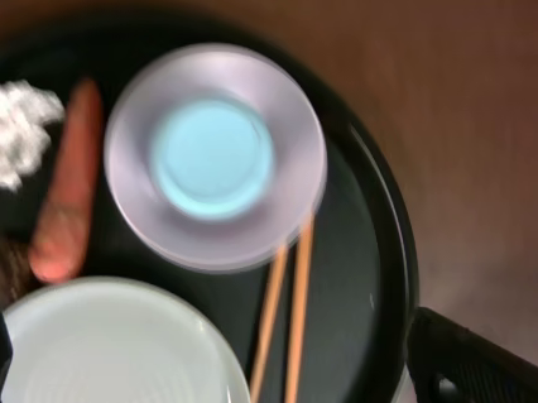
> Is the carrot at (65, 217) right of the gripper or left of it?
left
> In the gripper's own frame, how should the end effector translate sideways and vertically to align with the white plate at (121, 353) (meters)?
left: 0.057 meters and down: 0.140 meters
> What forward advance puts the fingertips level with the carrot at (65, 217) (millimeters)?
about 142 millimeters
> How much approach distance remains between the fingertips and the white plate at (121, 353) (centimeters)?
about 11.9 centimeters
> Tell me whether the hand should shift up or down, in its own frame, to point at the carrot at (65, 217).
down
